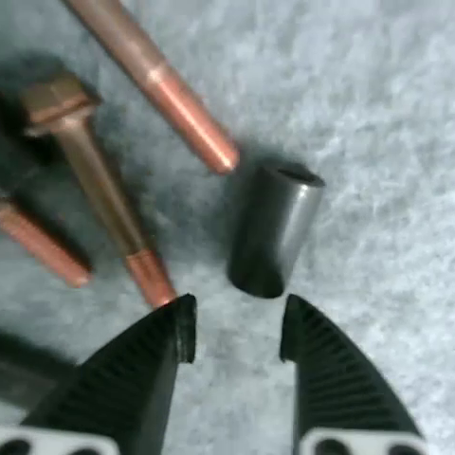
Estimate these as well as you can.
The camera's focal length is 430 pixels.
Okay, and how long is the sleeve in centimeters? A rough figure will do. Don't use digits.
four centimetres
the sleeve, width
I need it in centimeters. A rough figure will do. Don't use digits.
two centimetres
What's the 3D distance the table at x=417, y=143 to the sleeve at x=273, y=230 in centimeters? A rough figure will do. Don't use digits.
four centimetres
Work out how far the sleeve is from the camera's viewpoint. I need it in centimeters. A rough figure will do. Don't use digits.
eleven centimetres
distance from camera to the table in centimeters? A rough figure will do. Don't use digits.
eleven centimetres
